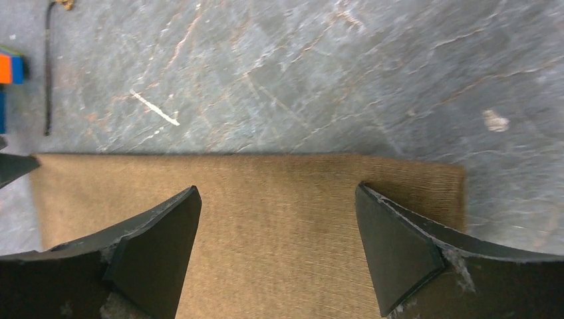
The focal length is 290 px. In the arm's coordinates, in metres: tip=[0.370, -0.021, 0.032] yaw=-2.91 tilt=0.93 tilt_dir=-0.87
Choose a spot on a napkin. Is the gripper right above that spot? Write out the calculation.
Napkin: pixel (279, 219)
Where the gripper would land: (301, 184)
Offset right in the image ≈ -0.015 m
Offset up in the image ≈ -0.024 m
Image right, in the arm's axes = (cos(yaw), sin(yaw)) = (cos(-2.91), sin(-2.91)) = (-0.973, -0.230)
Image up, in the arm's axes = (-sin(yaw), cos(yaw)) = (0.230, -0.973)
Move = offset right × image right + offset up × image up = -0.015 × (-0.973, -0.230) + (-0.024) × (0.230, -0.973) = (0.009, 0.027) m
New position = tip + move = (0.370, -0.021) + (0.009, 0.027) = (0.379, 0.006) m
Length of the move = √(0.009² + 0.027²) = 0.028 m
Lined up (within 0.02 m)? 0.028 ≥ 0.02, so no
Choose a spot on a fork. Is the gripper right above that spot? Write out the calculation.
Fork: pixel (48, 66)
Where the gripper would land: (301, 184)
Offset right in the image ≈ -0.334 m
Offset up in the image ≈ 0.109 m
Image right, in the arm's axes = (cos(yaw), sin(yaw)) = (cos(-2.91), sin(-2.91)) = (-0.973, -0.230)
Image up, in the arm's axes = (-sin(yaw), cos(yaw)) = (0.230, -0.973)
Move = offset right × image right + offset up × image up = -0.334 × (-0.973, -0.230) + 0.109 × (0.230, -0.973) = (0.350, -0.029) m
New position = tip + move = (0.370, -0.021) + (0.350, -0.029) = (0.720, -0.050) m
Length of the move = √(0.350² + (-0.029)²) = 0.351 m
Lined up (within 0.02 m)? 0.351 ≥ 0.02, so no
